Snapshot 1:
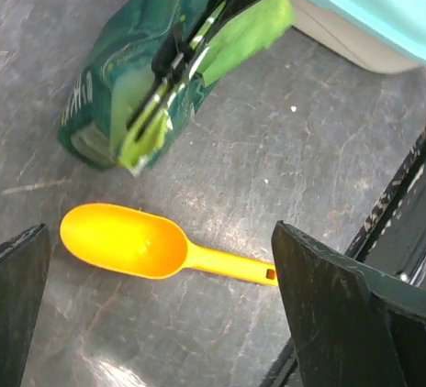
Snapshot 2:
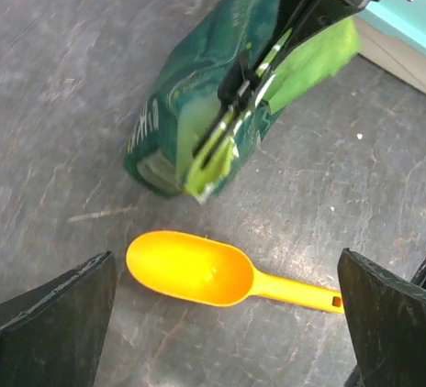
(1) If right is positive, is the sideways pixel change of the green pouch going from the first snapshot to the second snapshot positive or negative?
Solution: Positive
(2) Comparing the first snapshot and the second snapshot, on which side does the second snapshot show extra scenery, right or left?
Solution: Left
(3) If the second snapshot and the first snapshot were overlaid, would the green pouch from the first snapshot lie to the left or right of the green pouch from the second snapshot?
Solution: Left
